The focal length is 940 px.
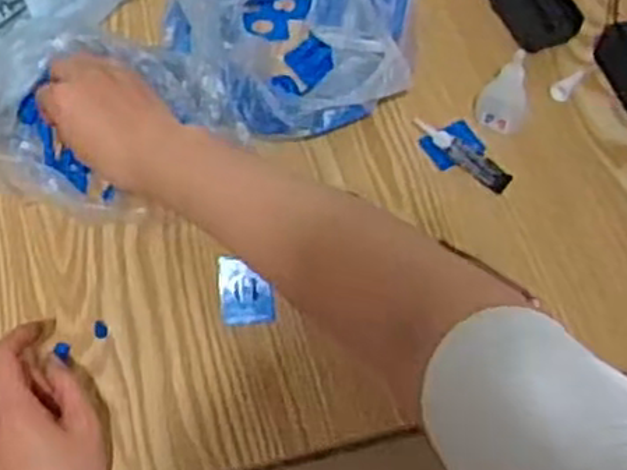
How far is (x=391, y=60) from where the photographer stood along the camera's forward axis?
0.685m

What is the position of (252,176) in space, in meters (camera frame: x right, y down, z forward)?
(-0.034, -0.033, 0.519)

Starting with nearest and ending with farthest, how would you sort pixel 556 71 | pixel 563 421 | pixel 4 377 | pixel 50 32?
pixel 563 421 < pixel 4 377 < pixel 50 32 < pixel 556 71

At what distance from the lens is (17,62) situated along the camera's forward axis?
2.214 ft

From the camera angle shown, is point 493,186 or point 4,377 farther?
point 493,186

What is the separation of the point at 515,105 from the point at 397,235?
0.263 m

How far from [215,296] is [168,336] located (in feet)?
0.136

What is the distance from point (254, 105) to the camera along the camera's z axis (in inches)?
26.58

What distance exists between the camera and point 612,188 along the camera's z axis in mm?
707

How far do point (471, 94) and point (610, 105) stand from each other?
0.351ft

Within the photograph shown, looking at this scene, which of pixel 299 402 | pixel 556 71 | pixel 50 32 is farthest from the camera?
pixel 556 71

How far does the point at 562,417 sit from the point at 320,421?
0.244m

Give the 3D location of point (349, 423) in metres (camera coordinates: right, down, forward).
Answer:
(0.022, 0.116, 0.590)

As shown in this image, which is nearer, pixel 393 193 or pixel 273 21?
pixel 393 193

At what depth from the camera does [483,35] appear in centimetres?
77.7

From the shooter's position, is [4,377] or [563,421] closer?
[563,421]

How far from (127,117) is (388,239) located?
203 millimetres

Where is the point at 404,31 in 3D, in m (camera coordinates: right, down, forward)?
(0.072, -0.164, 0.756)

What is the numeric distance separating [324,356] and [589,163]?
0.856 ft

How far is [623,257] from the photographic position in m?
0.678

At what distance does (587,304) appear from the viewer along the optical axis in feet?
2.126

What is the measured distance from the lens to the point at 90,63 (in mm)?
613

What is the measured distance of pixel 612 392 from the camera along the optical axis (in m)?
0.375
